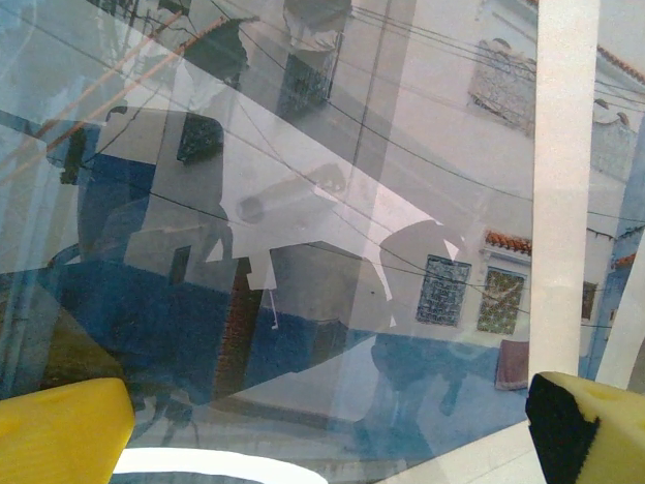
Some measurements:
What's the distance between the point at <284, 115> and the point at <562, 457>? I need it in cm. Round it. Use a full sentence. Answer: The point at <562, 457> lies at a distance from the point at <284, 115> of about 9 centimetres.
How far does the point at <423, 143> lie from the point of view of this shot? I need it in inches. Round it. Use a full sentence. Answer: Seen from the camera, the point at <423, 143> lies at a depth of 4 inches.
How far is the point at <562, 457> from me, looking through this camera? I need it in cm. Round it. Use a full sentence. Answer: Relative to the camera, the point at <562, 457> sits at a depth of 8 centimetres.
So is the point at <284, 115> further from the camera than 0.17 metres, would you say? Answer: no
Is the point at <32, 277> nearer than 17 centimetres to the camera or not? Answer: yes
